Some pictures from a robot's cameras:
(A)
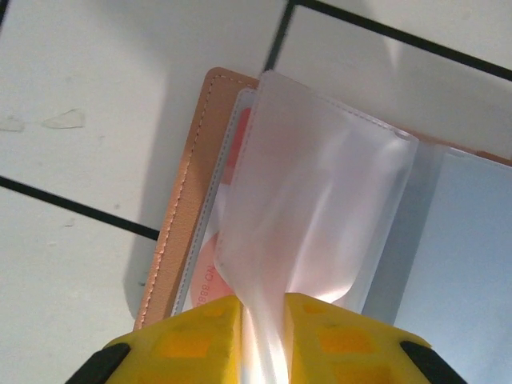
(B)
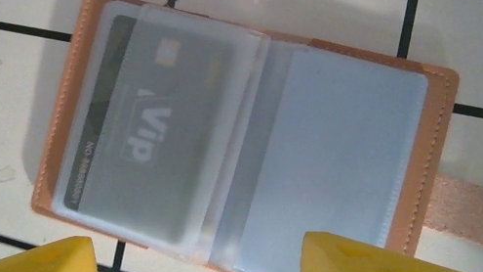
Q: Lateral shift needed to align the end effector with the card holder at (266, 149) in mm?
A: 30 mm right
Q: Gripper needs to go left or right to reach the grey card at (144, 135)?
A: left
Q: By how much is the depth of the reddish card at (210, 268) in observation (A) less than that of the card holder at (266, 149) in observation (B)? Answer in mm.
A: 53 mm
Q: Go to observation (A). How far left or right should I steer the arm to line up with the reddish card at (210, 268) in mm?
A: 18 mm left
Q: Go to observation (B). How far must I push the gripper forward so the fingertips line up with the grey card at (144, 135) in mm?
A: 72 mm
